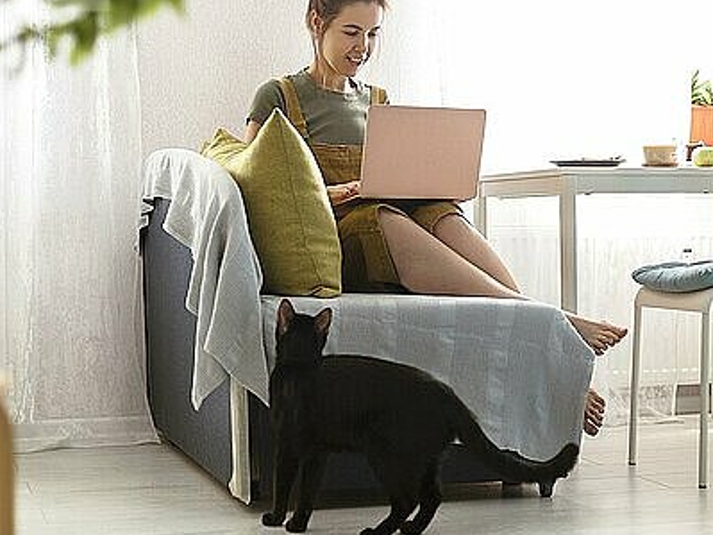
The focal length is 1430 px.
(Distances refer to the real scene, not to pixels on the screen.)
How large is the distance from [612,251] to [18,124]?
1.77 meters

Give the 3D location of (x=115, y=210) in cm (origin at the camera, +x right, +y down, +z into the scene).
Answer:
(-65, -15, 384)

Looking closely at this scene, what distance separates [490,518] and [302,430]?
1.49 feet

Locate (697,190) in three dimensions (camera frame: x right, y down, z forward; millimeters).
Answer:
(855, -192, 3575)

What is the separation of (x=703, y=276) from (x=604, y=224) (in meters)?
1.18

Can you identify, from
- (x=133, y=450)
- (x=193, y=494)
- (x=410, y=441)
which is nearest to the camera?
(x=410, y=441)

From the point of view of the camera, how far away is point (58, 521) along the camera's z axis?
2.82m

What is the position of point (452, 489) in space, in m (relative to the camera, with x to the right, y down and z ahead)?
(0.21, 0.49, 3.16)

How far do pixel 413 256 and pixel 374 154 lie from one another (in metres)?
0.25

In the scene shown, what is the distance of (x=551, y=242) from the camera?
13.9ft

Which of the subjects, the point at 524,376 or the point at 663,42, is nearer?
the point at 524,376

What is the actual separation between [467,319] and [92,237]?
1.27 m

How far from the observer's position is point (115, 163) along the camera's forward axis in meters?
3.83

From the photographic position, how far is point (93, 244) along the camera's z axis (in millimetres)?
3819

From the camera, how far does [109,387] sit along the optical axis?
388cm

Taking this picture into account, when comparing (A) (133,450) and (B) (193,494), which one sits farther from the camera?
(A) (133,450)

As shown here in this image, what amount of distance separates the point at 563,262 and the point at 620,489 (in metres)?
0.59

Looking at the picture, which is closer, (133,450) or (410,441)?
(410,441)

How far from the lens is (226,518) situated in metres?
2.82

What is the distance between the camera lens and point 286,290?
294 centimetres

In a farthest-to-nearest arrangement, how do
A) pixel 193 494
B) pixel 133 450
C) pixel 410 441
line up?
pixel 133 450 → pixel 193 494 → pixel 410 441

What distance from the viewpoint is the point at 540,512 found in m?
2.87

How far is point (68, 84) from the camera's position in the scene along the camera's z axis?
377 cm
